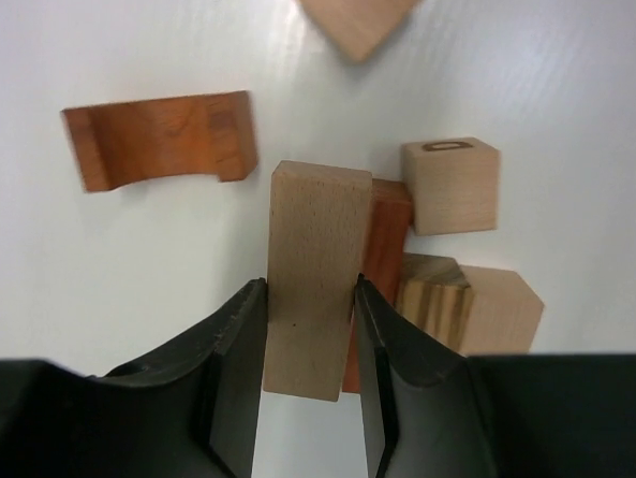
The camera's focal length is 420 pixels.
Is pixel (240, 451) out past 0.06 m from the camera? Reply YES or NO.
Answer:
YES
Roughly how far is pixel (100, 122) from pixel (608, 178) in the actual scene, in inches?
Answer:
~7.9 in
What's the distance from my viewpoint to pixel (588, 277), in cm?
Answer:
~18.8 cm
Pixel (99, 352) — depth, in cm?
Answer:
~21.6 cm
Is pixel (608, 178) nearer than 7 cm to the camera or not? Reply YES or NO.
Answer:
NO
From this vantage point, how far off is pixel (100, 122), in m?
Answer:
~0.151 m
